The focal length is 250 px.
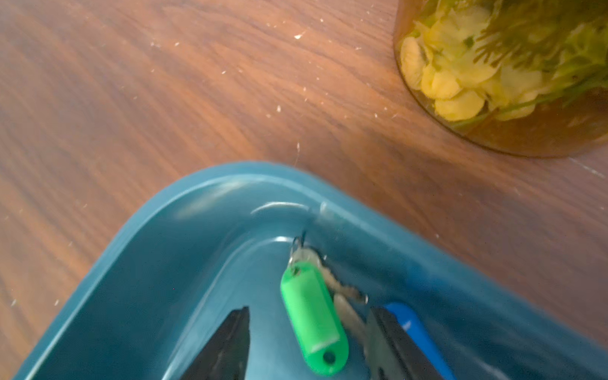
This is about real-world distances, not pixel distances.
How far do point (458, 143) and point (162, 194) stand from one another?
0.15 metres

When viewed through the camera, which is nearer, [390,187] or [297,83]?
[390,187]

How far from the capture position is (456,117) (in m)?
0.13

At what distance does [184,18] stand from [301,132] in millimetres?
138

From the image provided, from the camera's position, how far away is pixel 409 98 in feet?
0.52

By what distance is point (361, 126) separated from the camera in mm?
156

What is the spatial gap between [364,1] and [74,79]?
229 millimetres

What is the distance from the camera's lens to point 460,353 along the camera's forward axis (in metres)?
0.12

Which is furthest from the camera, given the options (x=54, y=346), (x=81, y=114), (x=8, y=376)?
(x=81, y=114)

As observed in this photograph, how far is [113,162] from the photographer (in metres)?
0.17

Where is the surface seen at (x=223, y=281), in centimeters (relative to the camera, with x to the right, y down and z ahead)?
(-4.3, 4.6, 13.7)

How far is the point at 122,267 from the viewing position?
0.08 m

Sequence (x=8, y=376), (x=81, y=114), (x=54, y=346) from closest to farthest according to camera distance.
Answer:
1. (x=54, y=346)
2. (x=8, y=376)
3. (x=81, y=114)

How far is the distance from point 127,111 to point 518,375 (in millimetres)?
259

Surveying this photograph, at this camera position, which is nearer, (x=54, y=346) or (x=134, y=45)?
(x=54, y=346)

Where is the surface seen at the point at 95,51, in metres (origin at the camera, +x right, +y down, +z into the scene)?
(-0.169, -0.105, 0.194)

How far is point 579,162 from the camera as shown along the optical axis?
5.42 inches

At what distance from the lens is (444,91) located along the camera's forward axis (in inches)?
5.03

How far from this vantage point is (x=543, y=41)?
0.292 ft

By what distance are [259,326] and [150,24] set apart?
22.6cm

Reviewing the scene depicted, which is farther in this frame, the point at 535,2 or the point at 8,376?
the point at 8,376

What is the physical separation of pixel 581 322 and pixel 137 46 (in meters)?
0.31

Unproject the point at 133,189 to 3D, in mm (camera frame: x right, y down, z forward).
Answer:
(-110, -1, 160)
